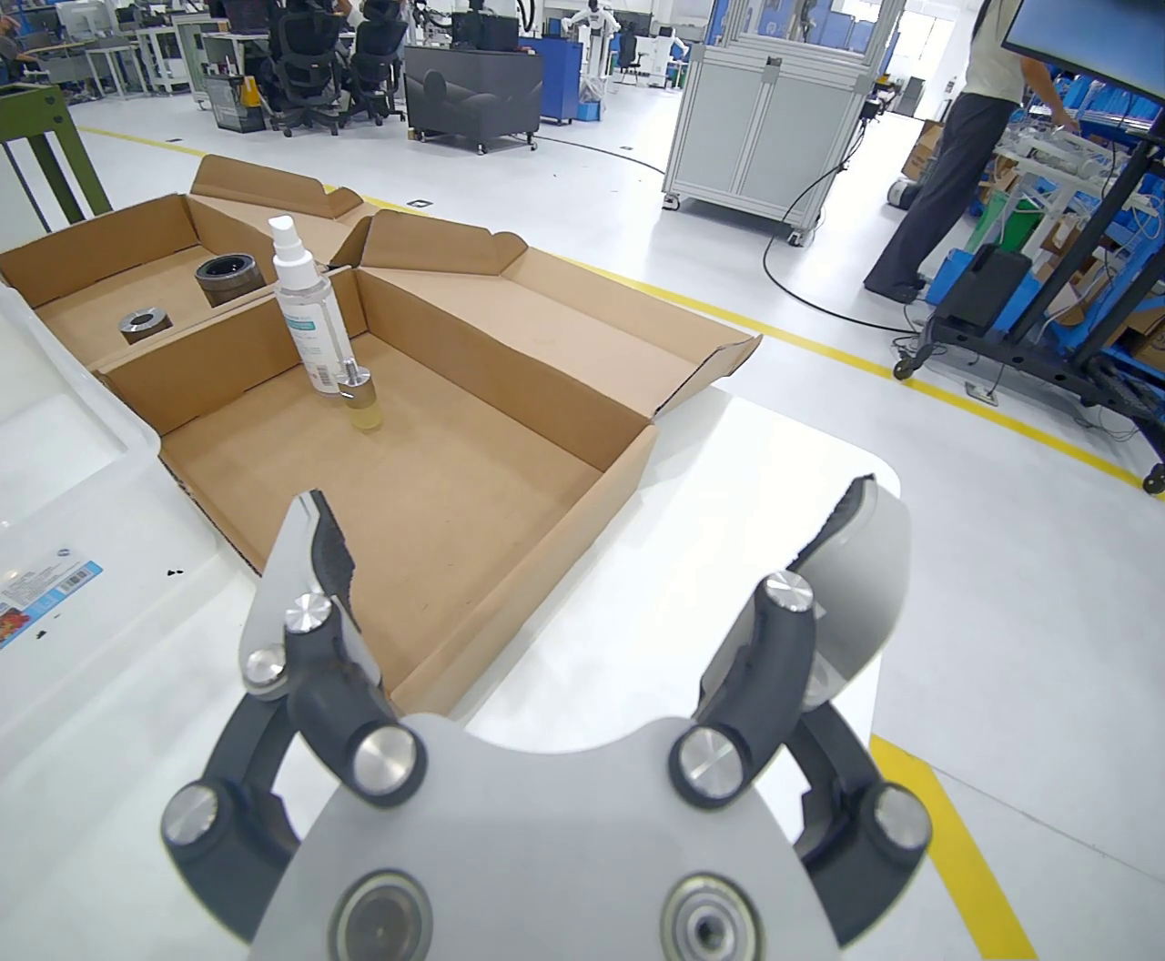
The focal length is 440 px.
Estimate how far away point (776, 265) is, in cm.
224.0
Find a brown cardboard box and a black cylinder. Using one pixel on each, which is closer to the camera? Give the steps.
Brown cardboard box: at (916, 158), depth ≈ 362.7 cm
Black cylinder: at (224, 278), depth ≈ 36.1 cm
Comparison: 36.1 < 362.7
Closer to the camera: black cylinder
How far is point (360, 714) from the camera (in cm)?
6.7
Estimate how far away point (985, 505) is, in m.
1.213
